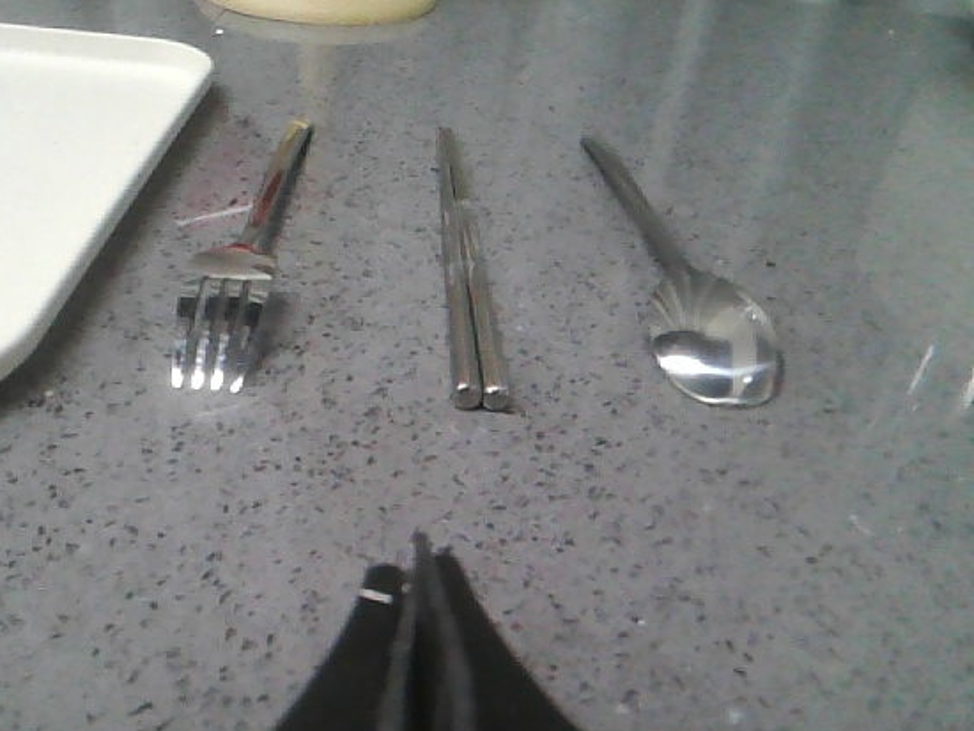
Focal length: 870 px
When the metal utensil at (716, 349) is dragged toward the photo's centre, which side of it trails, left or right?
right

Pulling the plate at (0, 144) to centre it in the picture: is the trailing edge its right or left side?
left

